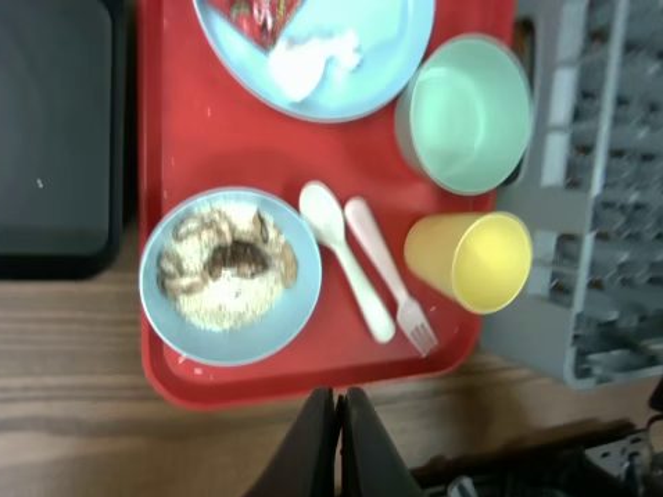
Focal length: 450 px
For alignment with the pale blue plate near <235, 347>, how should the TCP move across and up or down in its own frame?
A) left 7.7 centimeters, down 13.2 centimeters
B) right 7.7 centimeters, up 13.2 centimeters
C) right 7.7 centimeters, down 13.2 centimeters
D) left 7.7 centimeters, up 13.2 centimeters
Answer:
A
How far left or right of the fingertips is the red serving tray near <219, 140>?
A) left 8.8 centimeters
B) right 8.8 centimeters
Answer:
A
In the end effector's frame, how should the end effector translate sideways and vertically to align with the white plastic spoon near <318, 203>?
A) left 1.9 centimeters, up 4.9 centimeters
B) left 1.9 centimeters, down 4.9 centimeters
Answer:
B
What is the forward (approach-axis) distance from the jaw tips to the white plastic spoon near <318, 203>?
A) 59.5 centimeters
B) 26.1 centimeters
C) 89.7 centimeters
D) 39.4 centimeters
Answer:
B
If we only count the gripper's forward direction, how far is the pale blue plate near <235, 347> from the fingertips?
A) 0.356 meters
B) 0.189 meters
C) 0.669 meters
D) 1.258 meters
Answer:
B
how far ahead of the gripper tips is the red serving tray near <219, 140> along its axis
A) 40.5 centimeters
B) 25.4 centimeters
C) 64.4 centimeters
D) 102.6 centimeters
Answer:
B
